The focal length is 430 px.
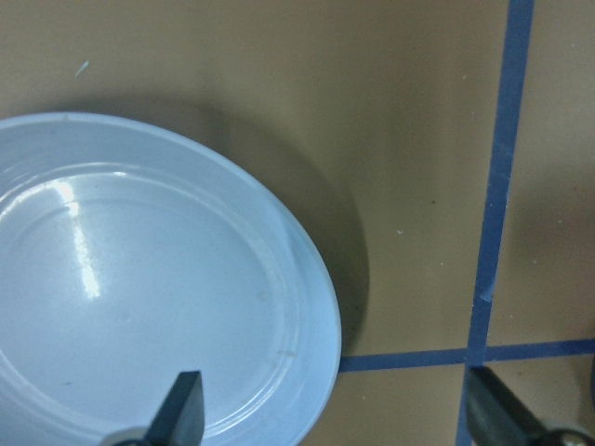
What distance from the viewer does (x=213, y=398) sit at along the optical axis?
0.23 meters

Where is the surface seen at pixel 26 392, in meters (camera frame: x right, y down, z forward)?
(-0.140, 0.087, 0.220)

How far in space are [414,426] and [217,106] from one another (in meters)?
0.20

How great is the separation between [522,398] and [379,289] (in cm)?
11.0

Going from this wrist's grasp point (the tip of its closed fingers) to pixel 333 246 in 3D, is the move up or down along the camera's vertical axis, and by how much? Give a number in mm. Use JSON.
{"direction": "up", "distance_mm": 47}

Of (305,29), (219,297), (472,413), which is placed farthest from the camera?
(219,297)

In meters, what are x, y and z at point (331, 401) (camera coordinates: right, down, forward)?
(0.017, 0.097, 0.233)

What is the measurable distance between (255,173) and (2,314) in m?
0.14

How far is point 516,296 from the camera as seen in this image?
0.21m

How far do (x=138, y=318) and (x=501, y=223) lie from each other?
175 millimetres

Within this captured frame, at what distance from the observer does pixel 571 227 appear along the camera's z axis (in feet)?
0.65

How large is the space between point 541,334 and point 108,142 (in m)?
0.22

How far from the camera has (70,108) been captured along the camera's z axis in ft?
0.57

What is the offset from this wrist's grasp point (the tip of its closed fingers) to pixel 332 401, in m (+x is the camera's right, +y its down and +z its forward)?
(0.006, 0.039, 0.073)

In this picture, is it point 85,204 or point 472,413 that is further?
point 85,204

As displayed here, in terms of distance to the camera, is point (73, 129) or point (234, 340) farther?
point (234, 340)

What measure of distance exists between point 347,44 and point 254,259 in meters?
0.10

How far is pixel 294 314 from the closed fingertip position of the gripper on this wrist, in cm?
5.0

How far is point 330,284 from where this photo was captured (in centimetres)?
17.6

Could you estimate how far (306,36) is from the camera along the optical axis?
165 mm

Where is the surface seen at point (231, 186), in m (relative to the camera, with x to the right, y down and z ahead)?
(-0.027, -0.014, 0.169)

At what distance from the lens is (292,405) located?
8.46 inches

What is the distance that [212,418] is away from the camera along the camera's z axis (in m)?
0.23

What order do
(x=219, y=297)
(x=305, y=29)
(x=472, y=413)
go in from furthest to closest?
(x=219, y=297)
(x=305, y=29)
(x=472, y=413)

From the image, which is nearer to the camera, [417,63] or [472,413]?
[472,413]

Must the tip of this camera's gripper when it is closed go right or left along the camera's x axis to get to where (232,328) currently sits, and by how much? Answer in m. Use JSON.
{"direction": "left", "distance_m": 0.044}

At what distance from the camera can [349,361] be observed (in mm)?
224
